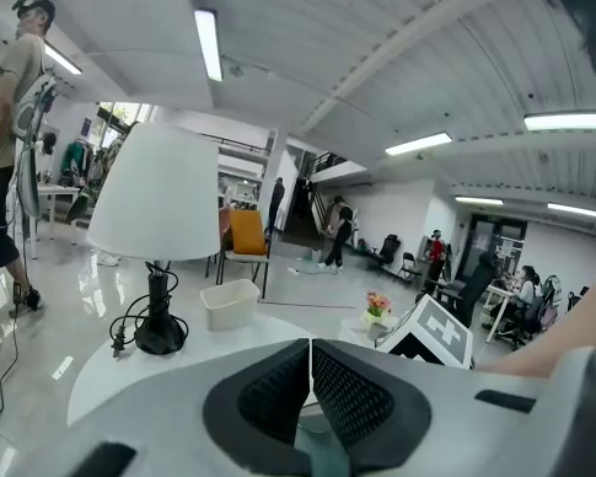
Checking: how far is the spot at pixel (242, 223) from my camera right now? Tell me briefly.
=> Looks like 6.1ft.
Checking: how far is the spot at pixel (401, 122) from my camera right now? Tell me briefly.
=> Looks like 8.1ft.
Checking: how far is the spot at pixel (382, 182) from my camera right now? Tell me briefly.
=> Looks like 15.8ft.
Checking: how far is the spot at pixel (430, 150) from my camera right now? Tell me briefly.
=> Looks like 9.1ft.
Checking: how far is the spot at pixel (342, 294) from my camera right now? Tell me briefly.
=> Looks like 8.3ft.
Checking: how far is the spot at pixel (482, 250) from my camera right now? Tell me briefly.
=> Looks like 12.9ft.
